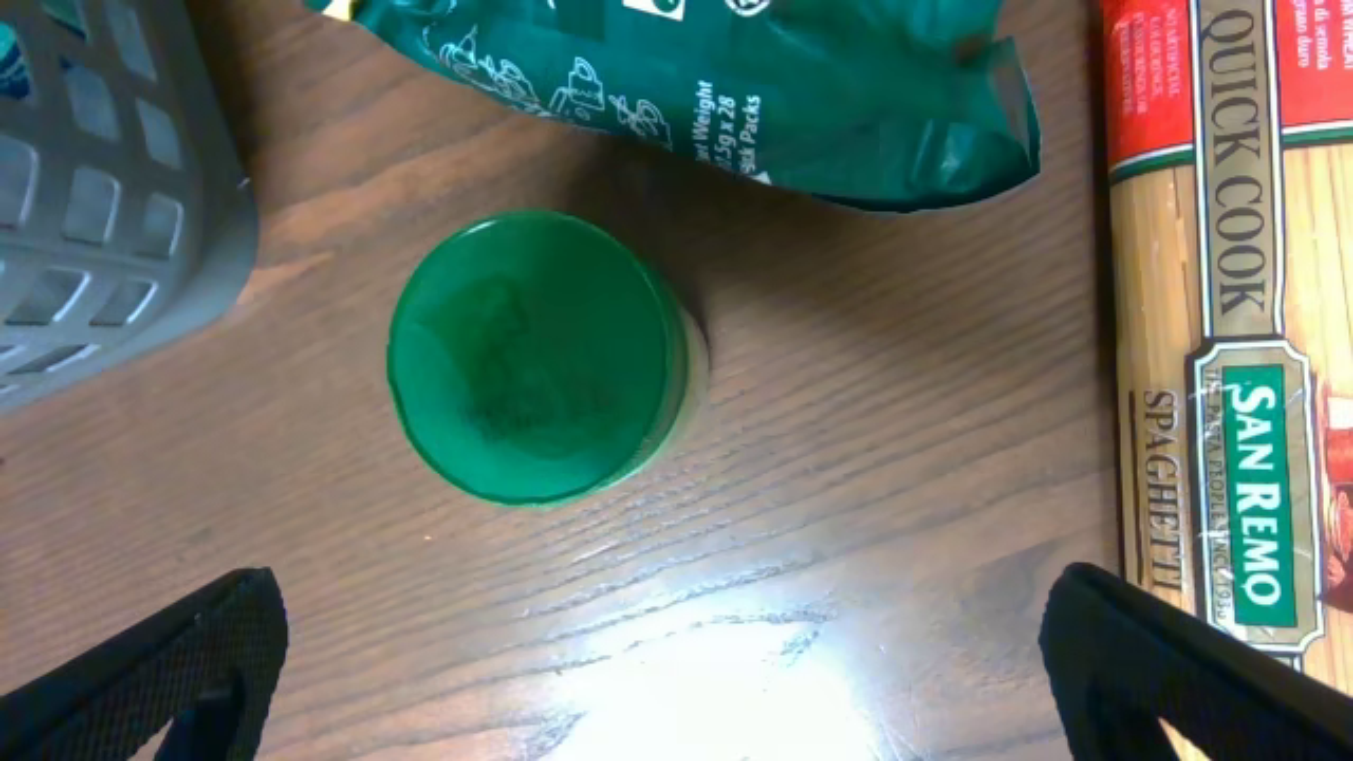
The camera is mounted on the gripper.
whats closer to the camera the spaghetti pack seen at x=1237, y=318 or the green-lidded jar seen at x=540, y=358 green-lidded jar
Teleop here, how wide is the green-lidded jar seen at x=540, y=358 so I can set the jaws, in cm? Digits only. 6.7
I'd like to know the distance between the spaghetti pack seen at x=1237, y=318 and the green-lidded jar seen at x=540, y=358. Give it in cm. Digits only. 17.7
